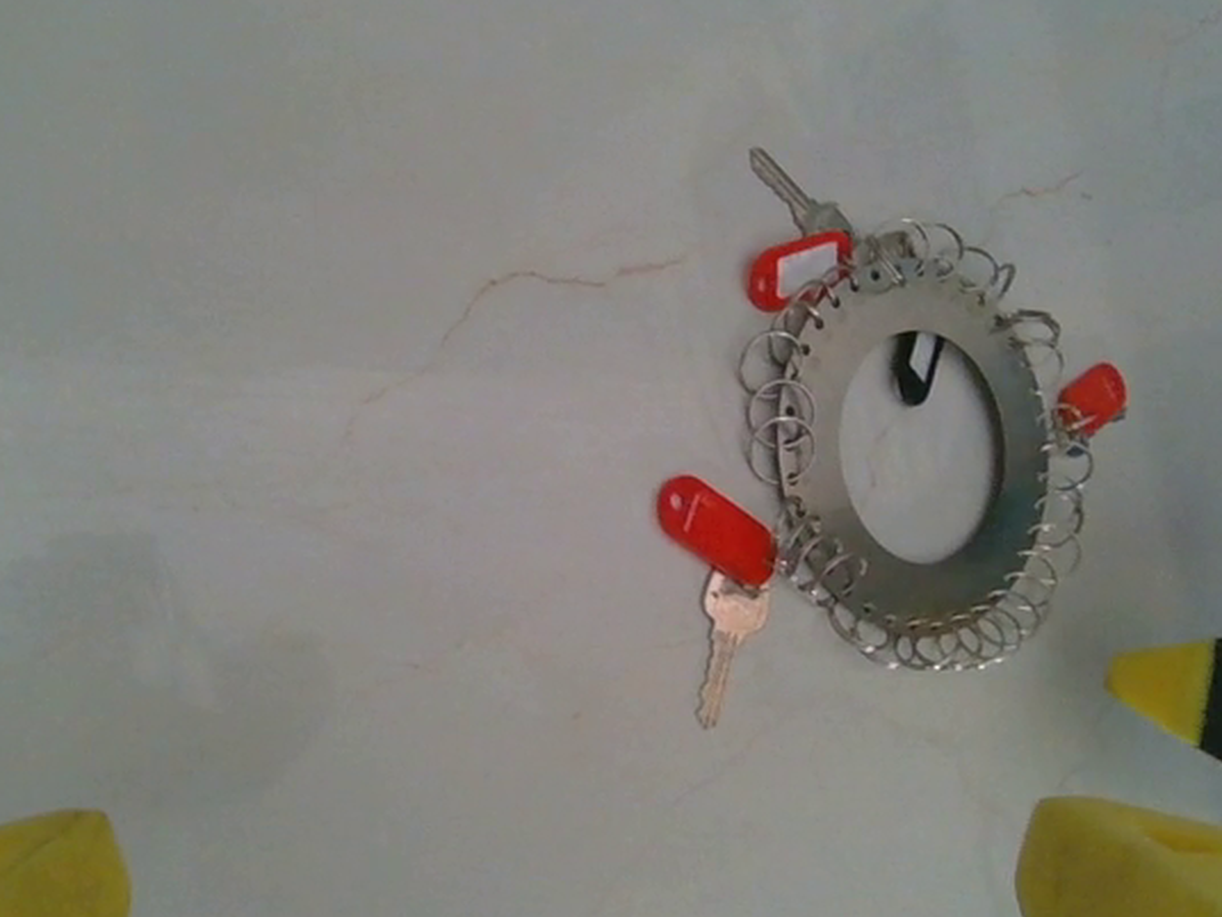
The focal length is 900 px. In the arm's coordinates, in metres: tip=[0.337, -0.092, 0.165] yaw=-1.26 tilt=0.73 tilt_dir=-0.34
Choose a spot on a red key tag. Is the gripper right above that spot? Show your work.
Red key tag: pixel (701, 516)
Spot straight below the gripper: (283, 714)
Error right in the picture ≈ 0.126 m
Error up in the picture ≈ 0.054 m
Picture right, in the arm's axes = (cos(yaw), sin(yaw)) = (cos(-1.26), sin(-1.26)) = (0.306, -0.952)
Picture up, in the arm's axes = (-sin(yaw), cos(yaw)) = (0.952, 0.306)
Move = error right × picture right + error up × picture up = 0.126 × (0.306, -0.952) + 0.054 × (0.952, 0.306) = (0.090, -0.103) m
Goal = tip + move = (0.337, -0.092) + (0.090, -0.103) = (0.427, -0.195) m
Length of the move = √(0.090² + (-0.103)²) = 0.137 m
Lined up (within 0.02 m)? 0.137 ≥ 0.02, so no
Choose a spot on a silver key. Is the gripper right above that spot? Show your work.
Silver key: pixel (817, 217)
Spot straight below the gripper: (283, 714)
Error right in the picture ≈ 0.182 m
Error up in the picture ≈ 0.164 m
Picture right, in the arm's axes = (cos(yaw), sin(yaw)) = (cos(-1.26), sin(-1.26)) = (0.306, -0.952)
Picture up, in the arm's axes = (-sin(yaw), cos(yaw)) = (0.952, 0.306)
Move = error right × picture right + error up × picture up = 0.182 × (0.306, -0.952) + 0.164 × (0.952, 0.306) = (0.212, -0.123) m
Goal = tip + move = (0.337, -0.092) + (0.212, -0.123) = (0.549, -0.215) m
Length of the move = √(0.212² + (-0.123)²) = 0.245 m
Lined up (within 0.02 m)? 0.245 ≥ 0.02, so no
